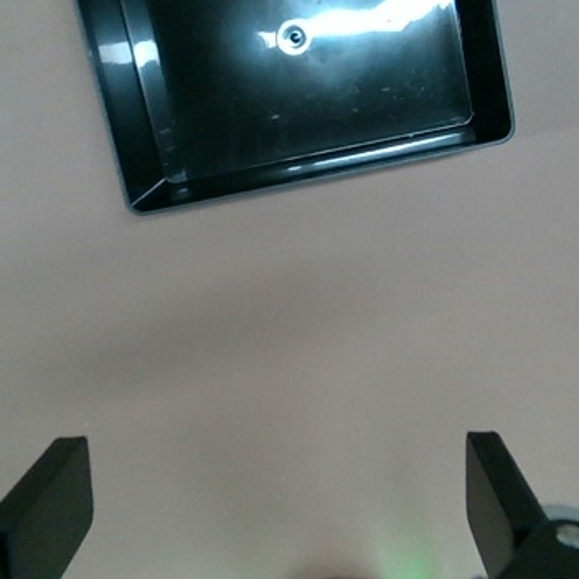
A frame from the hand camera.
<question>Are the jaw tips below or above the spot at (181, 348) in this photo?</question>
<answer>The jaw tips appear below the spot at (181, 348) in the photo.</answer>
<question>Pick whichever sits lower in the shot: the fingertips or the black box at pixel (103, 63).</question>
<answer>The fingertips are lower in the shot.</answer>
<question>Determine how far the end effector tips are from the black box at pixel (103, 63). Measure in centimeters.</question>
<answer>The gap is 44.5 cm.</answer>
